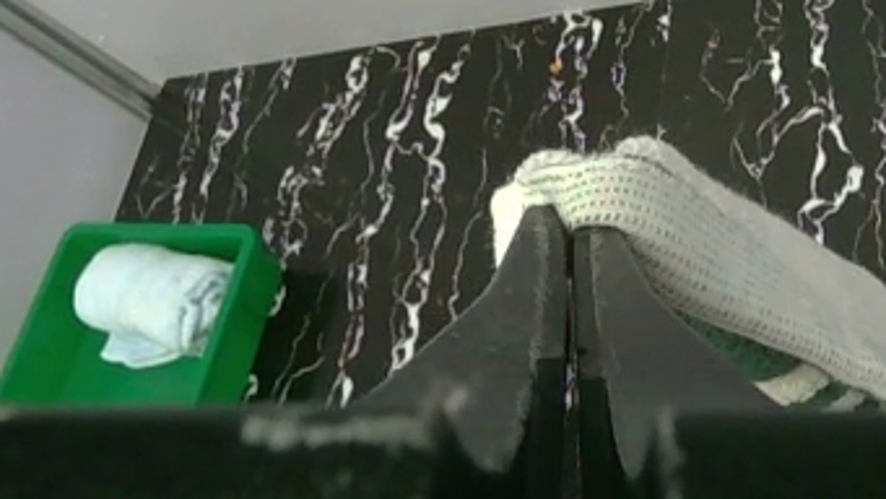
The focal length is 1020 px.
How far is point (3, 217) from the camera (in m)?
0.979
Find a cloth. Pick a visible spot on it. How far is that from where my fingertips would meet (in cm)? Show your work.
Where the fingertips would meet: at (569, 232), depth ≈ 14.9 cm
Cloth: at (146, 294), depth ≈ 85.9 cm
Forward = object depth - fingertip depth = 85.9 - 14.9 = 71.0 cm
Right of the fingertips ≈ -36.7 cm
Down from the fingertips ≈ 14.6 cm
Total distance = sqrt(forward^2 + right^2 + down^2) = sqrt(71.0^2 + (-36.7)^2 + 14.6^2) = 81.2 cm
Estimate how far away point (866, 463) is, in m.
0.033
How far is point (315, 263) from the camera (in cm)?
88.8
